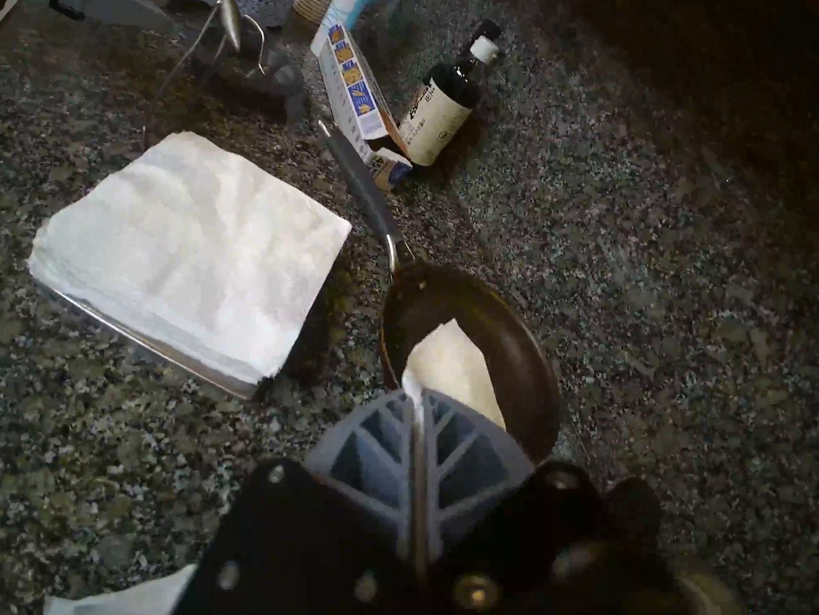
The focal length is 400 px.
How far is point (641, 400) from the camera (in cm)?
39.0
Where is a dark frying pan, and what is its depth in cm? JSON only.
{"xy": [426, 297], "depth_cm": 41.2}
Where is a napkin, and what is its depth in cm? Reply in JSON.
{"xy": [192, 248], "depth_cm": 26.0}
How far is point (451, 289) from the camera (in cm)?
42.6
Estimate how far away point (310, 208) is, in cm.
34.6
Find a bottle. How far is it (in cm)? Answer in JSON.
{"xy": [451, 93], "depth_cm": 48.4}
